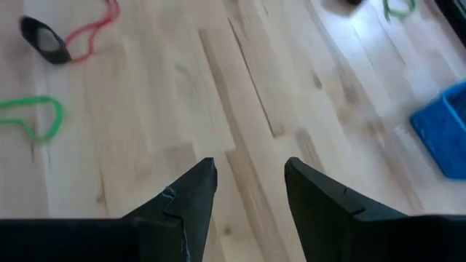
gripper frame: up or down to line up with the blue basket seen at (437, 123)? down
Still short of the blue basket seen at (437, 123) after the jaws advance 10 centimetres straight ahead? yes
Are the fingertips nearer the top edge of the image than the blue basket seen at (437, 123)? no
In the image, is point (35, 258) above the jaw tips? no
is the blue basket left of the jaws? no
